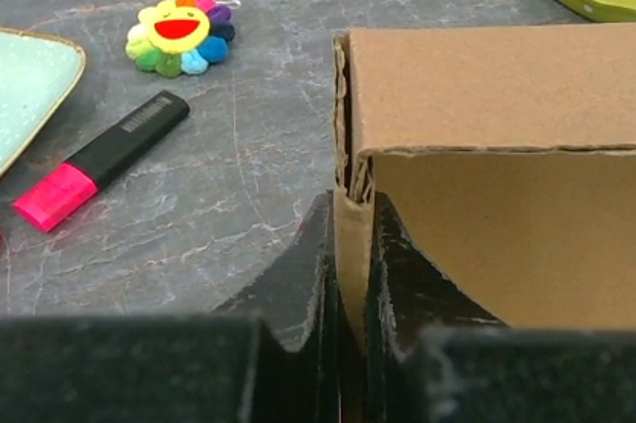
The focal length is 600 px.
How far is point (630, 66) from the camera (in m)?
0.122
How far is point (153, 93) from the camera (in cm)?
37.5
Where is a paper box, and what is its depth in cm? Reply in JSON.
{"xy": [619, 174], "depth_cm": 17.1}
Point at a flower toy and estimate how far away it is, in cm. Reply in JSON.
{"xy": [184, 34], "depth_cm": 39.0}
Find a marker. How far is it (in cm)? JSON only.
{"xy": [86, 174], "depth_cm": 31.2}
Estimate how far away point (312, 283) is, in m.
0.090
